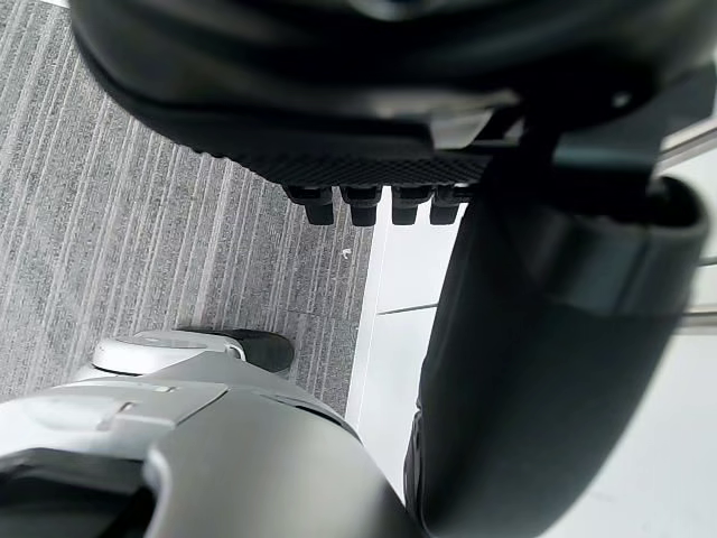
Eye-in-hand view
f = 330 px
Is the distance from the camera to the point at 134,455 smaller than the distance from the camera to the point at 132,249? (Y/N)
Y
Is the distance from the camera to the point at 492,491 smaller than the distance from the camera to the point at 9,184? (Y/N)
Y
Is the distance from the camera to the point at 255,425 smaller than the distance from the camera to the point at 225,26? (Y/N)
N
